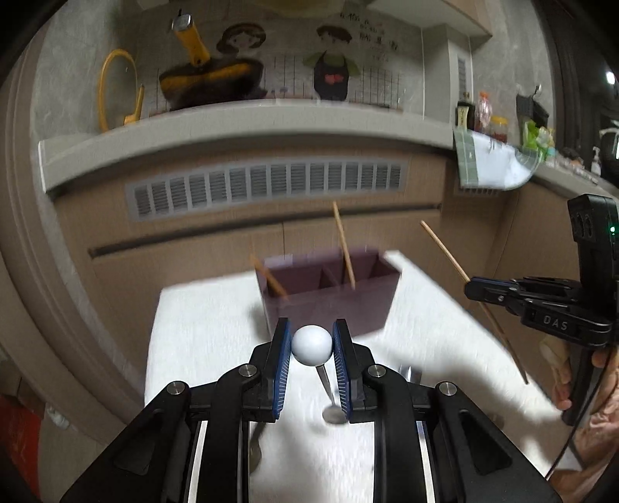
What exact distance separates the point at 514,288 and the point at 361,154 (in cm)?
39.4

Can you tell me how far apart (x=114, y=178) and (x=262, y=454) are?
48.9 cm

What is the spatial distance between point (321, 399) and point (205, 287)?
316 millimetres

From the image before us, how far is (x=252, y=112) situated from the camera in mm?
324

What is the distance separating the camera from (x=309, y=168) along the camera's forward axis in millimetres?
428

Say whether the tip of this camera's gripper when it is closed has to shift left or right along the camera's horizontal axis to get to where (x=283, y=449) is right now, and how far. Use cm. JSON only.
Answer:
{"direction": "left", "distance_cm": 2.9}

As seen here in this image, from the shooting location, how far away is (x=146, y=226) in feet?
1.225

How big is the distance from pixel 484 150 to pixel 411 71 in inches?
29.84

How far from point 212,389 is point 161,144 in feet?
1.276

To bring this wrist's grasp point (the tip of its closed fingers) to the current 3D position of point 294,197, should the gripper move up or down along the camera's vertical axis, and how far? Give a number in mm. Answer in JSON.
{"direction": "up", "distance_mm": 160}

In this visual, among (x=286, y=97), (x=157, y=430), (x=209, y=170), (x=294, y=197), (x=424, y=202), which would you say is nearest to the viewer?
(x=157, y=430)

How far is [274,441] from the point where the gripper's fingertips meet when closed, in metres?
0.184

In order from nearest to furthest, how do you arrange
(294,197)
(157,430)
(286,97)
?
(157,430), (294,197), (286,97)

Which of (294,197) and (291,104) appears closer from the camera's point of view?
(291,104)

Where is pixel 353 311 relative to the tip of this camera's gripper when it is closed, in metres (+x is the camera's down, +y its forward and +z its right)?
(0.031, 0.176, 0.057)

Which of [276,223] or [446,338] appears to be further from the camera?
[276,223]

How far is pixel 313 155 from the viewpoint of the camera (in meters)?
0.418

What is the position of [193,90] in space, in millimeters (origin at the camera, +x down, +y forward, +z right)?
(-416, 414, -284)

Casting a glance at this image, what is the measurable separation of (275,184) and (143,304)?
40.2 centimetres

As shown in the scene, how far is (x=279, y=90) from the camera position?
777mm

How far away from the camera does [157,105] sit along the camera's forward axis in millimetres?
643

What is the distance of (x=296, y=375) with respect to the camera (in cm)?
28.6

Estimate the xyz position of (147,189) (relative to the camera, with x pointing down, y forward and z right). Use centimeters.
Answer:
(-13.1, 34.4, -29.5)

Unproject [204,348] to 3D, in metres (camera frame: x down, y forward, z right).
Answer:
(0.130, 0.314, -0.158)

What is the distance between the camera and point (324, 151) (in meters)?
0.420

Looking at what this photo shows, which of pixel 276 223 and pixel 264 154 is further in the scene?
pixel 276 223

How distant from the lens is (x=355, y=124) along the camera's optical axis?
38.6cm
